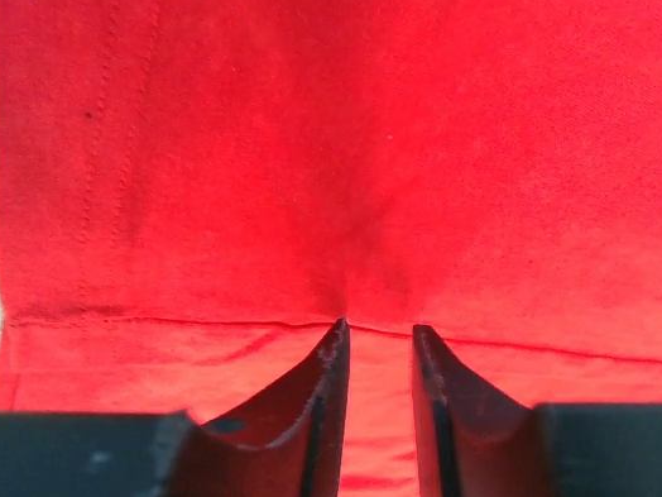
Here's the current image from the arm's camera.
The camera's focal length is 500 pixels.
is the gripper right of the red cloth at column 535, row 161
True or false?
false
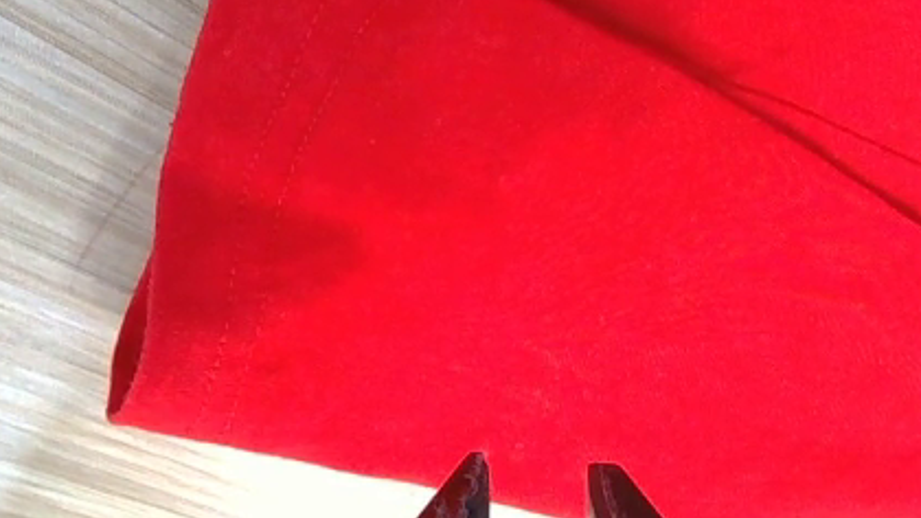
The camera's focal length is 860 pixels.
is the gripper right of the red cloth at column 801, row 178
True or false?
false
